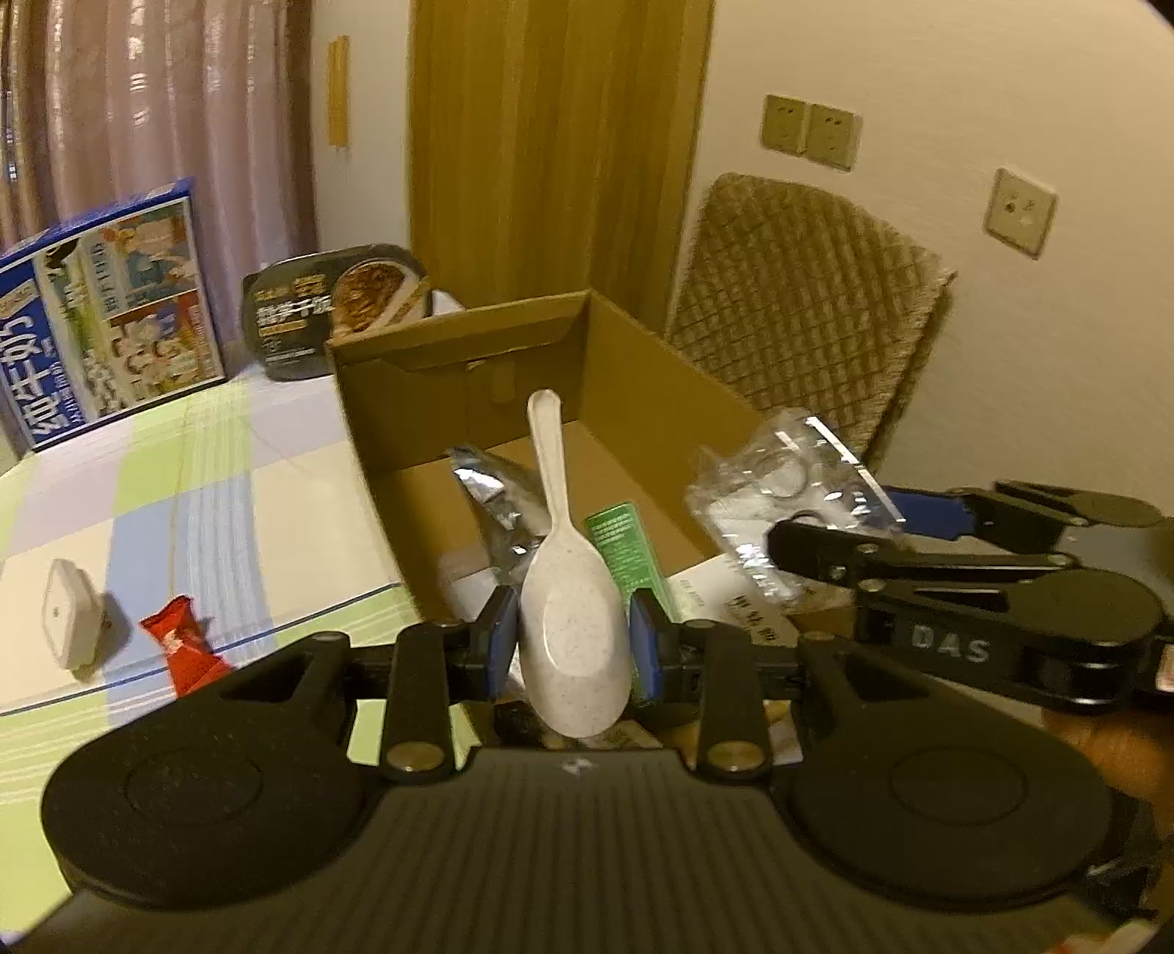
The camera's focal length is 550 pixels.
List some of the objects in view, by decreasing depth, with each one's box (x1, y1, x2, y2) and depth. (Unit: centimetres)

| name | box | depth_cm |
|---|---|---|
| brown chair | [666, 173, 954, 467] | 71.6 |
| wall socket | [762, 95, 809, 156] | 66.6 |
| wall socket | [806, 104, 862, 171] | 61.3 |
| brown cardboard box | [332, 292, 760, 617] | 42.0 |
| green box | [584, 502, 674, 616] | 29.6 |
| silver foil packet | [449, 445, 551, 586] | 29.4 |
| red candy wrapper | [140, 596, 232, 697] | 26.2 |

